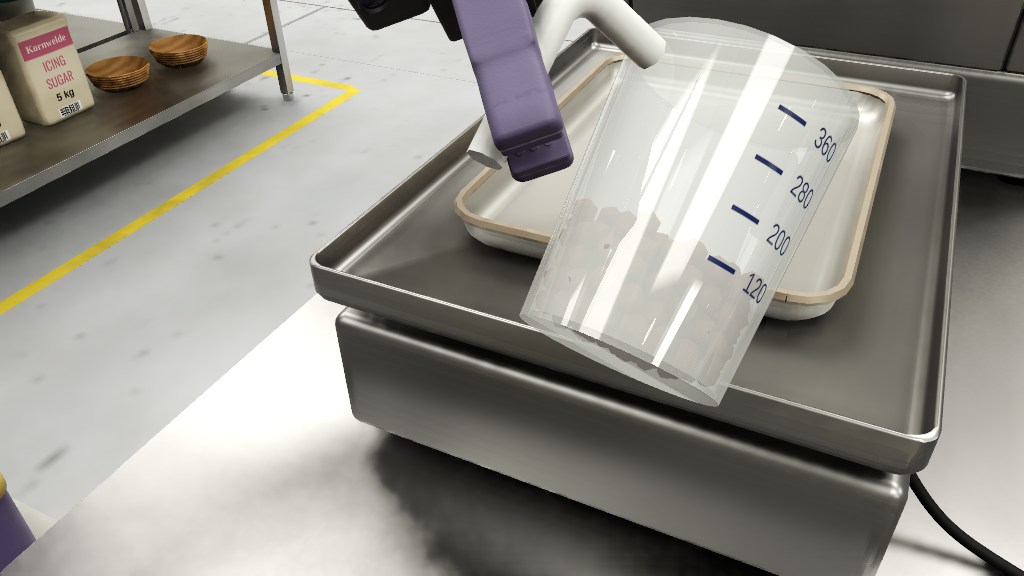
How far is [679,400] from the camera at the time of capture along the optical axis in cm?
32.1

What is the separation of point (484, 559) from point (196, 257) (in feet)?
6.550

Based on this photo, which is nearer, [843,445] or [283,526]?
[843,445]

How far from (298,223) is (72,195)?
0.776m

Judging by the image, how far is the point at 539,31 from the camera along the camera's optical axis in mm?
216

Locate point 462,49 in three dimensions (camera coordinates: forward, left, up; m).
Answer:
(3.484, 0.217, 1.045)

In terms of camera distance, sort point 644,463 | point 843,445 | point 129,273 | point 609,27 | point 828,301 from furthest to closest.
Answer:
1. point 129,273
2. point 644,463
3. point 828,301
4. point 843,445
5. point 609,27

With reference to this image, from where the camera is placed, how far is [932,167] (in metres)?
0.478

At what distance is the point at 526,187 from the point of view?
1.517 ft

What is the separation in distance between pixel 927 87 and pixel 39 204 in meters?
2.569

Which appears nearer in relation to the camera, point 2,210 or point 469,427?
point 469,427

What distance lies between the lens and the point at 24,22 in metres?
2.324

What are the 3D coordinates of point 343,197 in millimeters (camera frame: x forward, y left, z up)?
(2441, 517, 278)

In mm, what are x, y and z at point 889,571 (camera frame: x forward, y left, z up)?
(386, -183, -138)

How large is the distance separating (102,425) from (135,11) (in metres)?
2.124

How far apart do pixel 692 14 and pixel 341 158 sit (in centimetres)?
208.4

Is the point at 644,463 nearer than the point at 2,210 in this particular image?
Yes

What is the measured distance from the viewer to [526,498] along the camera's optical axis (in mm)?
426

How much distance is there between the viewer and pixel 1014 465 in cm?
43.7

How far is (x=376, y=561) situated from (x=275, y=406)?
135mm

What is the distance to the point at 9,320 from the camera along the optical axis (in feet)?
6.477

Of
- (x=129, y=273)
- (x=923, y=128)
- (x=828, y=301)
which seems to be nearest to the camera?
(x=828, y=301)

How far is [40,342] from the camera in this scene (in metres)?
1.902
